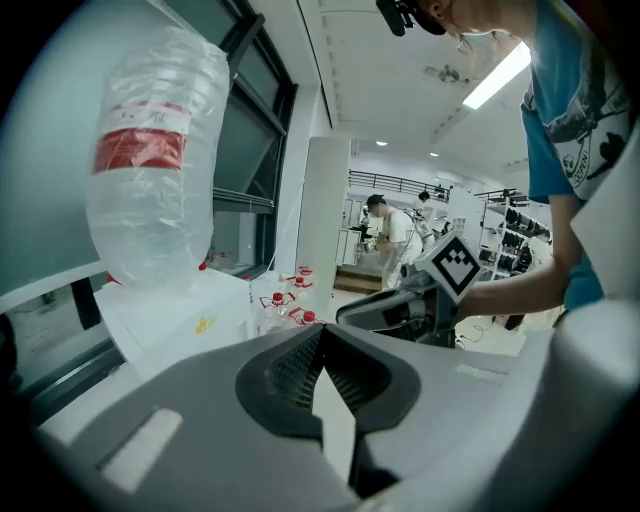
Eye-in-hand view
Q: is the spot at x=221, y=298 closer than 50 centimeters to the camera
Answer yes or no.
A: Yes.
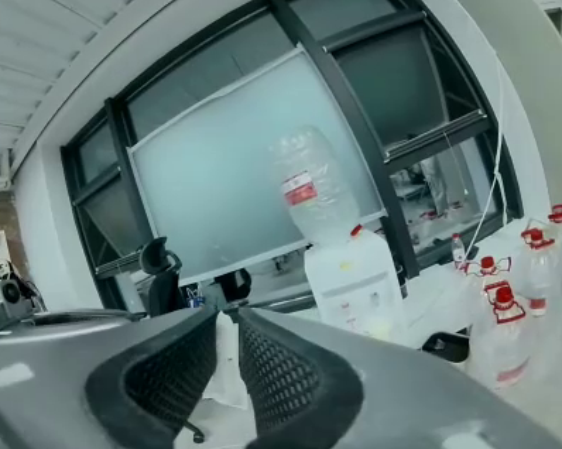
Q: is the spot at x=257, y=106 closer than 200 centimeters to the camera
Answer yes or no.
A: Yes.
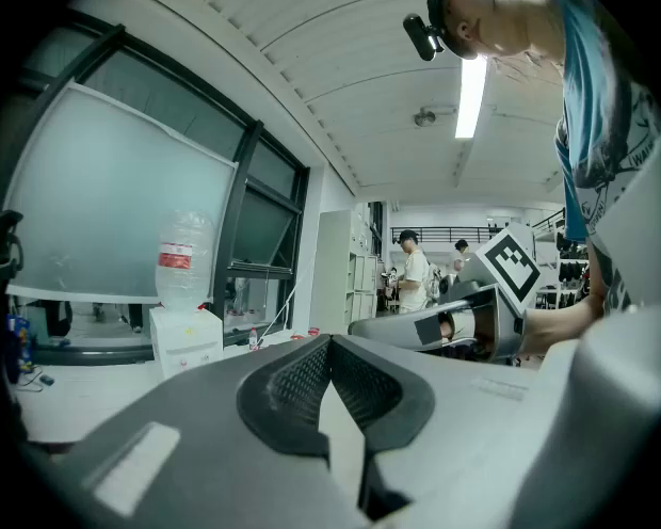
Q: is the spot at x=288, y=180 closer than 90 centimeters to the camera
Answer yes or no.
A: No.
